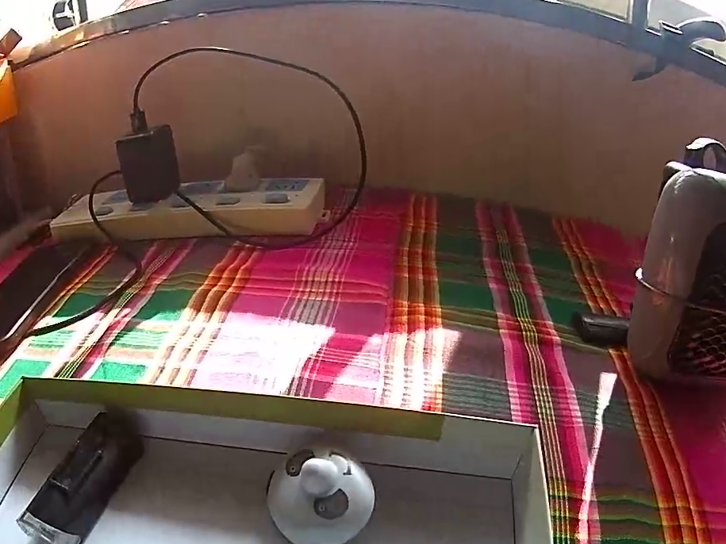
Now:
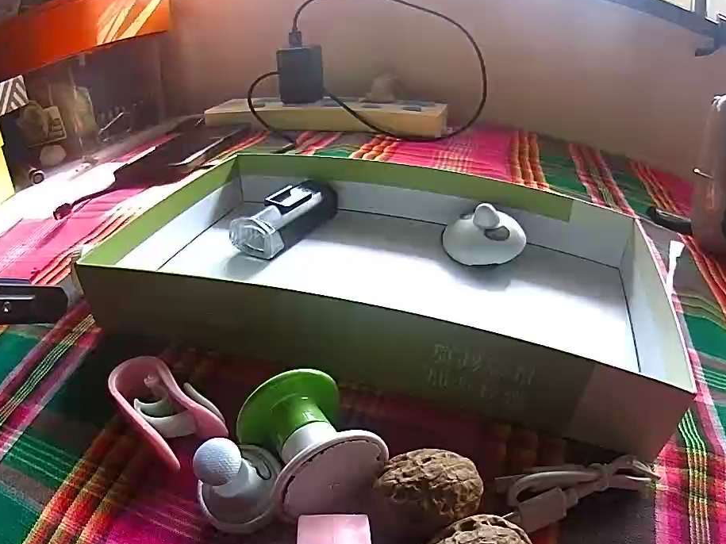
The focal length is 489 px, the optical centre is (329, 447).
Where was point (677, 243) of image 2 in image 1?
[608, 375]
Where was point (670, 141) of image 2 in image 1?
[602, 187]
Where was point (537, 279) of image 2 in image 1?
out of view
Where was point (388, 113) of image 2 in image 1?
[247, 209]
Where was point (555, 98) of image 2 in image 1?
[458, 149]
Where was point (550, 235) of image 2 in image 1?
[415, 456]
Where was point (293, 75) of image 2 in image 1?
[137, 172]
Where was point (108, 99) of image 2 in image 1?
out of view
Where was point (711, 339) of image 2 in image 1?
out of view
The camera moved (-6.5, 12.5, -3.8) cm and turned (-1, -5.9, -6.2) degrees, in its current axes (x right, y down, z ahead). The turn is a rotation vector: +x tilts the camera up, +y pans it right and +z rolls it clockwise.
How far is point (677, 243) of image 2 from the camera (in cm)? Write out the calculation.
Same point in image 1: (608, 375)
Lens distortion: too large to triangulate
Depth ≈ 27.1 cm
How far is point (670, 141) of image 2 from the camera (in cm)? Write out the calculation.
Same point in image 1: (602, 187)
Lens distortion: too large to triangulate
Depth ≈ 37.5 cm
